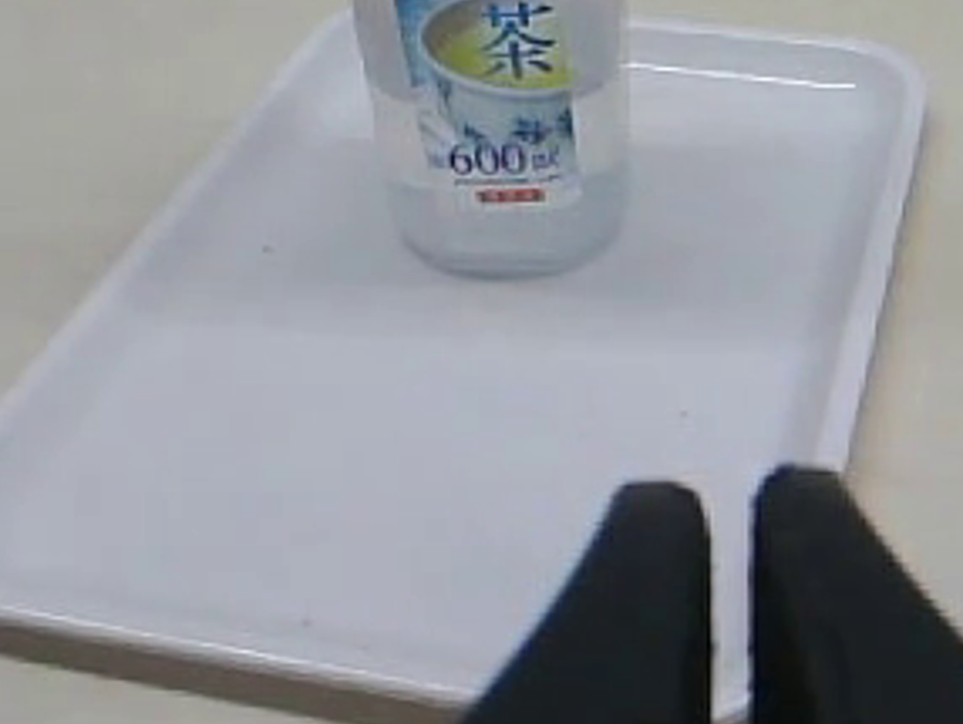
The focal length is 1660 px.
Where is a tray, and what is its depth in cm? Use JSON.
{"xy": [304, 452], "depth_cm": 39.8}
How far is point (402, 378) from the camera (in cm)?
41.8
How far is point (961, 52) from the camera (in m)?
0.55
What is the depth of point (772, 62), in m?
0.53
